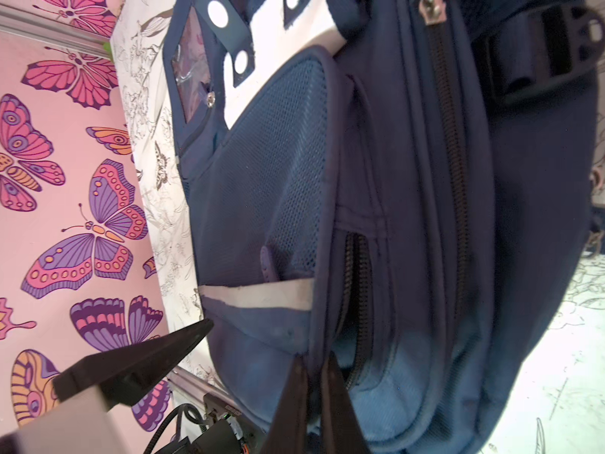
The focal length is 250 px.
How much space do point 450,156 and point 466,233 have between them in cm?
3.0

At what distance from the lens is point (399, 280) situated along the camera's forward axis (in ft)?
0.34

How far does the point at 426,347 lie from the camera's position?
103 millimetres

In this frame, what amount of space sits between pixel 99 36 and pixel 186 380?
0.76 metres

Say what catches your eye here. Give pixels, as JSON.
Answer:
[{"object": "mesh pocket", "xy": [270, 189]}, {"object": "partly open zip", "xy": [355, 299]}]

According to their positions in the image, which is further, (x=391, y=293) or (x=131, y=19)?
(x=131, y=19)

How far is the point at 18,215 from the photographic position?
1.660 ft

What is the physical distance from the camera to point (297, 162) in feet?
0.38

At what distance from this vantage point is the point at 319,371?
8.5cm

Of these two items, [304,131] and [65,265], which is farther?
[65,265]

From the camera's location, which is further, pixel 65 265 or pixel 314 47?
pixel 65 265

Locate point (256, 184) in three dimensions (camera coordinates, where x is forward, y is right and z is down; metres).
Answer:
(0.159, -0.028, -0.025)

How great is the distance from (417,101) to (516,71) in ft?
0.15

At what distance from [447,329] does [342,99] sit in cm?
9.5

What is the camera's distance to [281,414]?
6.7 centimetres

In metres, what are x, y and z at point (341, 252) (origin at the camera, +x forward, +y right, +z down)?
(0.096, 0.015, 0.009)

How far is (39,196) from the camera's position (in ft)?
1.73

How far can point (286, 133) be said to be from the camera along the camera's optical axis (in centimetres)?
12.5
